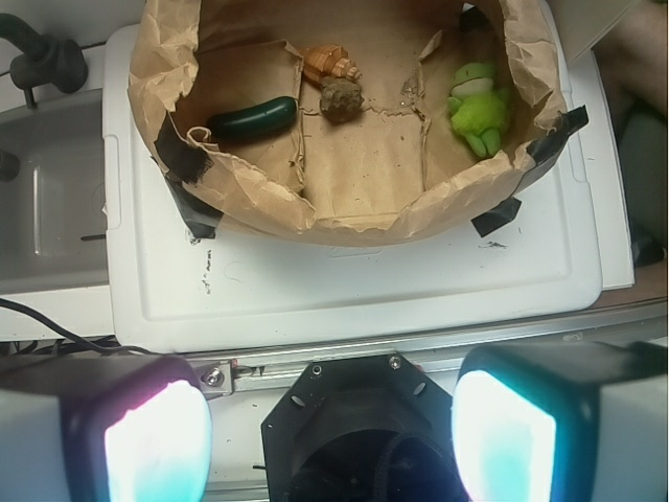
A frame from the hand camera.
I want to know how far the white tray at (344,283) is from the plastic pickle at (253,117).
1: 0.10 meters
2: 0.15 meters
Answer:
2
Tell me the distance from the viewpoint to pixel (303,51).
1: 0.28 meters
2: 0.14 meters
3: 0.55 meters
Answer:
1
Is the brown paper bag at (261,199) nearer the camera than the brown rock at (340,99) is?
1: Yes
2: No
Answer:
1
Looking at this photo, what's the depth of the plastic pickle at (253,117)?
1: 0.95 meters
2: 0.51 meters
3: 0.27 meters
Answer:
3
